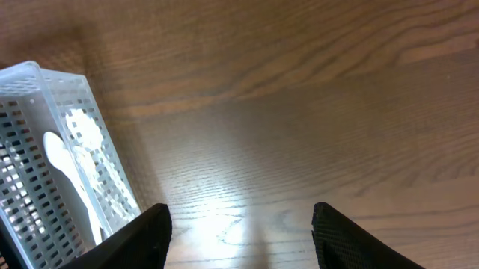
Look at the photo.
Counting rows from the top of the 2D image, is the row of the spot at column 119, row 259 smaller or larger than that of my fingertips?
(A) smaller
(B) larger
(B)
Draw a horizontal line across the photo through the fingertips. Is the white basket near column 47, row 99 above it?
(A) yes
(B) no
(A)
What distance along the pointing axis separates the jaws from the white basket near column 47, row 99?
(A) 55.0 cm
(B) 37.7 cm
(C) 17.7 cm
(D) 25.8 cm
(C)
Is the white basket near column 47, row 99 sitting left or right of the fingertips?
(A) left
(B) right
(A)
